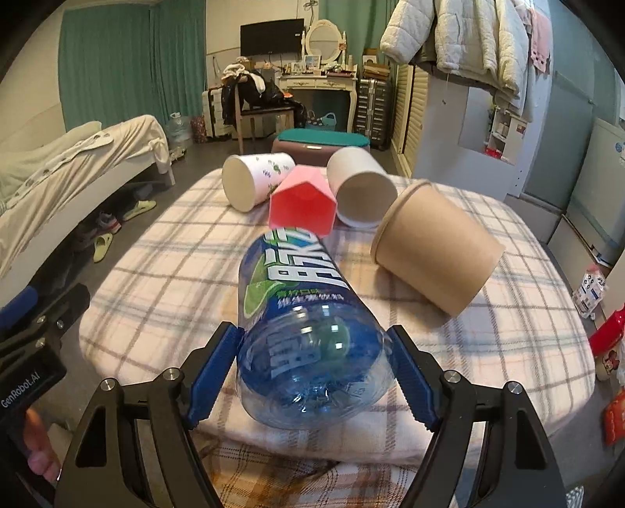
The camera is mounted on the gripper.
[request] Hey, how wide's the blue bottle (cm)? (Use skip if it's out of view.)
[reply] Around 5.7 cm
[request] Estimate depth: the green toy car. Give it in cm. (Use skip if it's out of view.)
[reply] skip
